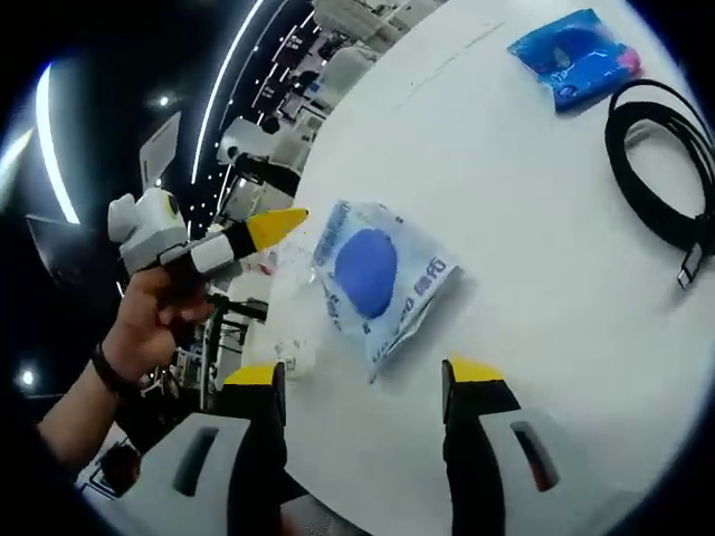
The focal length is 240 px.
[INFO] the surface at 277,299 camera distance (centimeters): 50
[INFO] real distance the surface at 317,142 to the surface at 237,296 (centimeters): 144
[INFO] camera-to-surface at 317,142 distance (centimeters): 80
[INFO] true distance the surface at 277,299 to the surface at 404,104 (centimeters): 47
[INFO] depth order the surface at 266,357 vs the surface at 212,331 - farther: surface at 212,331
